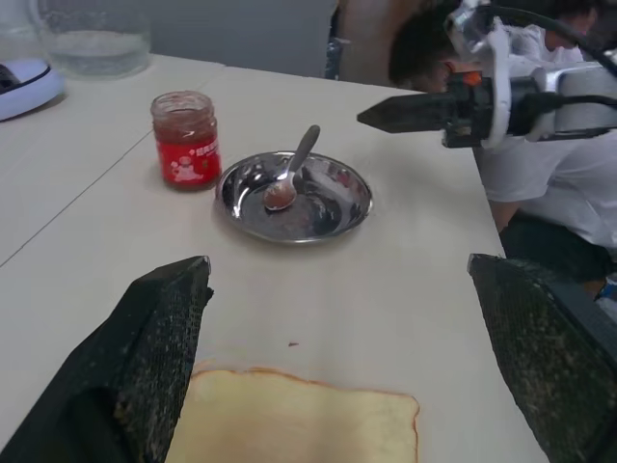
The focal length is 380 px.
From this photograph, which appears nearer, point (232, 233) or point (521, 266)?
point (521, 266)

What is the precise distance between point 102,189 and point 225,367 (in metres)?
0.235

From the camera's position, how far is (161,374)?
0.226 feet

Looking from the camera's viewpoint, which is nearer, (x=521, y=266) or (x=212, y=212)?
(x=521, y=266)

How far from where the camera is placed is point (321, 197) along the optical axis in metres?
0.370

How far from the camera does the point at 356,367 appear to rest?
241mm

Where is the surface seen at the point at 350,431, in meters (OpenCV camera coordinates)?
(0.024, 0.105, 0.202)

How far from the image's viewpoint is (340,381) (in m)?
0.233

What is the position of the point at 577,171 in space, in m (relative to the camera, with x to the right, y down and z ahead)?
(0.573, -0.135, 0.785)

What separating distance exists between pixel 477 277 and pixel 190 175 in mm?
306

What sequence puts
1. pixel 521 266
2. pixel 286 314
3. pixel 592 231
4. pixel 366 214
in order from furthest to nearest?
pixel 592 231, pixel 366 214, pixel 286 314, pixel 521 266

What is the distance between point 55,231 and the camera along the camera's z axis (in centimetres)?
31.7

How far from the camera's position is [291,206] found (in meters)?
0.359

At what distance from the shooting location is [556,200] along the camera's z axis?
2.779ft

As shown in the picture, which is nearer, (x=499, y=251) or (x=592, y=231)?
(x=499, y=251)

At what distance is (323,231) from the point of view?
1.101 ft

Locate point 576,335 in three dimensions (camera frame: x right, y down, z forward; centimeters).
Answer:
(4.6, 1.7, 6.3)

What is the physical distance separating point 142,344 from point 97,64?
0.641 m

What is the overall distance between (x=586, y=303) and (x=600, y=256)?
3.334 ft

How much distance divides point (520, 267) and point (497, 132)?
255mm

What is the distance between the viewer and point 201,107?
1.098 ft

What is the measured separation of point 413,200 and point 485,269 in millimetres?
296

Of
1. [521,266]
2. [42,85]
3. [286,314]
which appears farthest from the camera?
[42,85]
